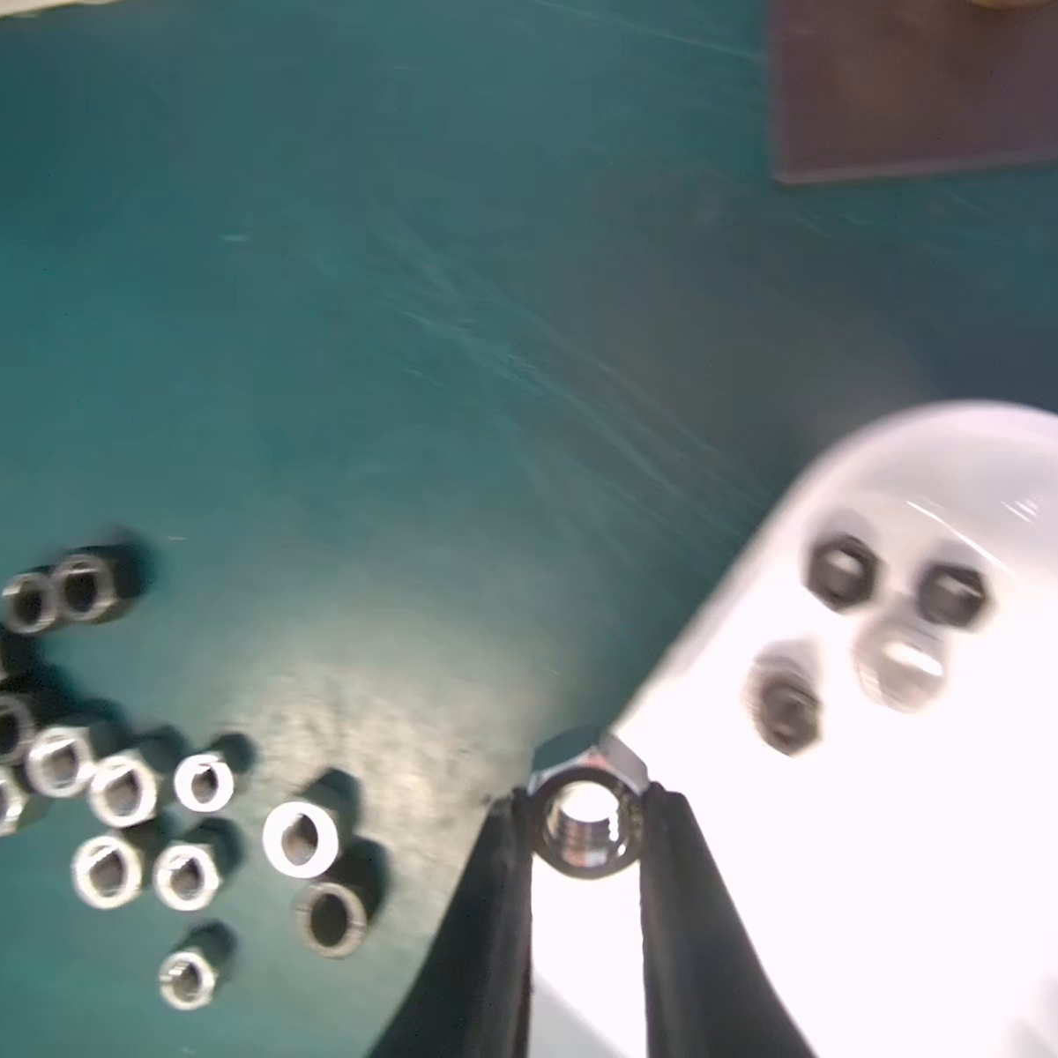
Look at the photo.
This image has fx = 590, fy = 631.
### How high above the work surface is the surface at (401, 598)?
0 mm.

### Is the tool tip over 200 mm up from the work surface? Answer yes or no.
No.

